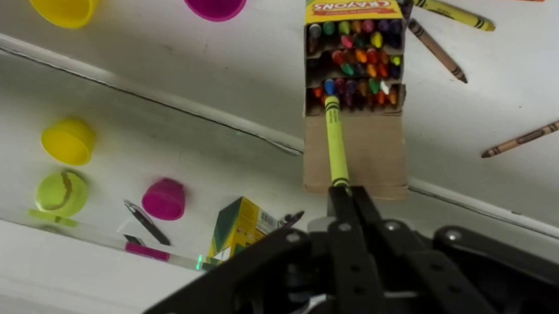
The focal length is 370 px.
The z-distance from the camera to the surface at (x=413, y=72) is 38.8 cm.
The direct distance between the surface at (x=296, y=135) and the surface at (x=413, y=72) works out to 14.9 cm.
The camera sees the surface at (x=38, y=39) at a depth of 39.5 cm.
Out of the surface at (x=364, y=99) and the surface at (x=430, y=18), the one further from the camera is the surface at (x=430, y=18).
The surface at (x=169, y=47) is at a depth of 39.1 cm.
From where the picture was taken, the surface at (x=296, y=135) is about 45.3 cm away.
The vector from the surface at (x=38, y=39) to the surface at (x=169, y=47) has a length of 13.9 cm.
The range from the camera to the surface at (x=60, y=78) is 42.1 cm.
